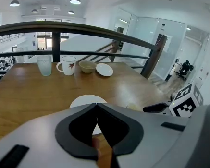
Seen from the camera, the white plate at (83, 100) lies at a depth of 278 mm.
The estimated depth of point (101, 48) from the camera is 2050 mm.
Relative to the camera, point (40, 90) sits at a depth of 242 mm.
Between point (32, 49) and point (141, 77), the greater distance from the camera belongs to point (32, 49).
